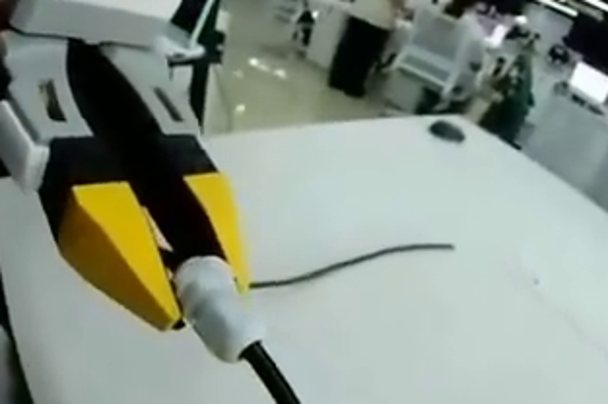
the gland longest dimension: 0.031 m
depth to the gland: 0.114 m
